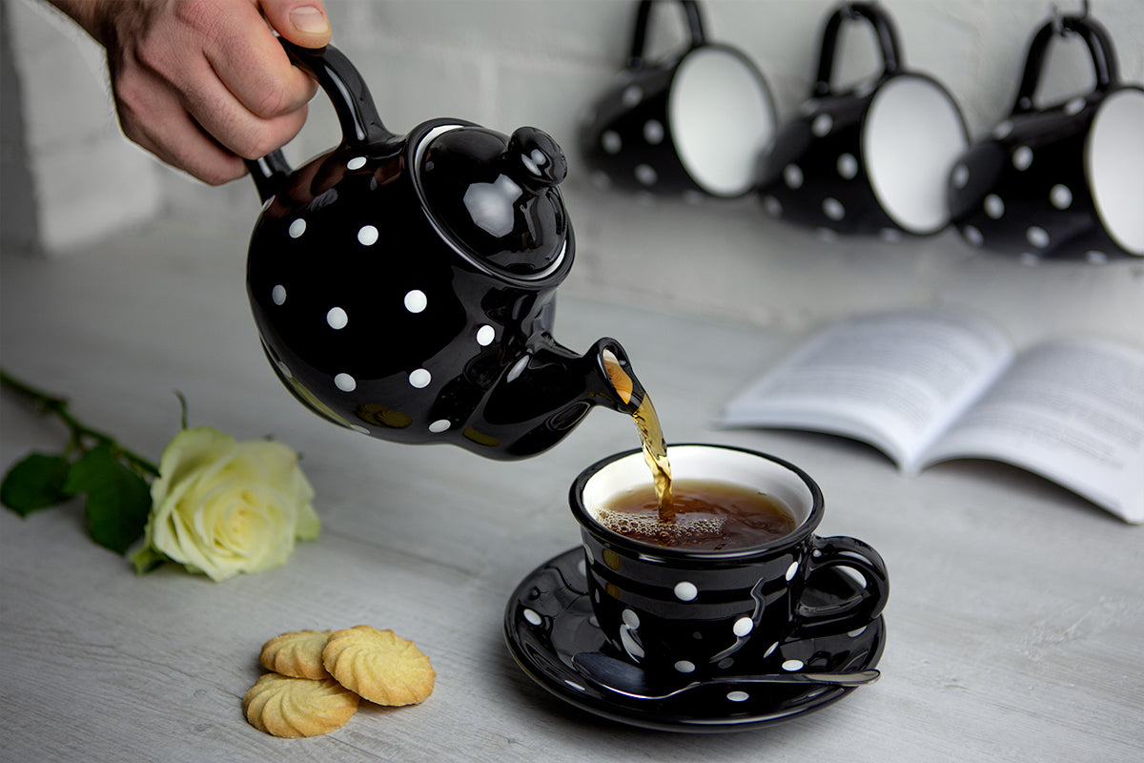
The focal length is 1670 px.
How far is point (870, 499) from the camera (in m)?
0.874
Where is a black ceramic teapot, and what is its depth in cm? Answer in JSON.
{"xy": [422, 281], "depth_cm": 64.7}
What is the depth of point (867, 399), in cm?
93.4
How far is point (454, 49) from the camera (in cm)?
121.9
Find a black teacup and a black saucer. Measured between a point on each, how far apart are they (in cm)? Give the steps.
Black teacup: pixel (723, 580), depth ≈ 64.0 cm
Black saucer: pixel (714, 707), depth ≈ 64.8 cm
Gap across the image ≈ 5.0 cm
Depth gap = 64.8 - 64.0 = 0.8 cm
Distance = √(gap across the image² + depth gap²) = √(5.0² + 0.8²) = 5.1 cm
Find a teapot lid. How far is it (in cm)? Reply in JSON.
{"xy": [497, 195], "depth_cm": 64.8}
